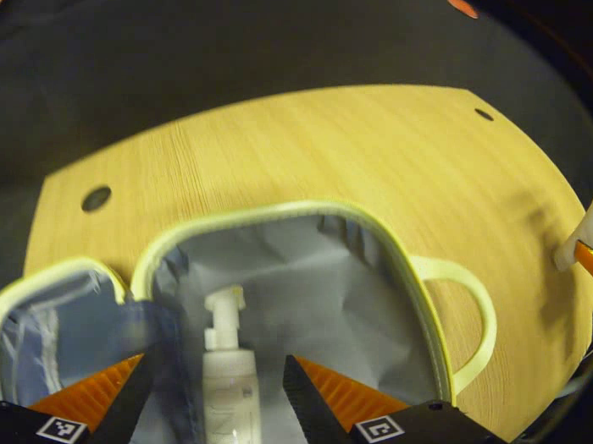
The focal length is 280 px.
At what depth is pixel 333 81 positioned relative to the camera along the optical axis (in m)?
0.498

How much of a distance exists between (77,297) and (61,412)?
0.770ft

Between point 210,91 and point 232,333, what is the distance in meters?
0.427

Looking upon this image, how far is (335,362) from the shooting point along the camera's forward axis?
0.224m

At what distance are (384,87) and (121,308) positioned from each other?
701mm

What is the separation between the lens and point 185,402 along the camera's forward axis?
0.175 m

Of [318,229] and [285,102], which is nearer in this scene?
[318,229]

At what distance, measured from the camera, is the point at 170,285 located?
0.809ft

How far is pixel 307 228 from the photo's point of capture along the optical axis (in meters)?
0.275

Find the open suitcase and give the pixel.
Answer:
[440,326]

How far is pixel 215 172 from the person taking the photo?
0.391 metres

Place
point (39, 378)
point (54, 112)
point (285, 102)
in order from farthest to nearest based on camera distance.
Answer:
point (285, 102) → point (54, 112) → point (39, 378)

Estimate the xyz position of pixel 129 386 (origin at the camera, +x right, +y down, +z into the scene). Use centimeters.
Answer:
(-7.1, 8.5, 8.4)

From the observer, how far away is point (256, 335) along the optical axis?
0.775 ft

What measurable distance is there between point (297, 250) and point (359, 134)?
0.287 m

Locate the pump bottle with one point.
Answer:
(231, 406)

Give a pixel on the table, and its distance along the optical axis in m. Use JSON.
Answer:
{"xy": [351, 156], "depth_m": 0.416}

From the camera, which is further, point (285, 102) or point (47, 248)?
point (285, 102)

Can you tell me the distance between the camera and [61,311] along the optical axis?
205 millimetres

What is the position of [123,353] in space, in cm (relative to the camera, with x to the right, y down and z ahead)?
(-13.6, 12.3, 16.4)
